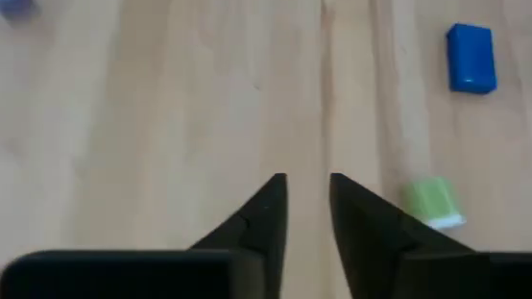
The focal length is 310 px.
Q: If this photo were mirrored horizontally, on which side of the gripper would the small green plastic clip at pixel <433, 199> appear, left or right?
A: left
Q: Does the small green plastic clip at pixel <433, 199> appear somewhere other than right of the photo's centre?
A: no
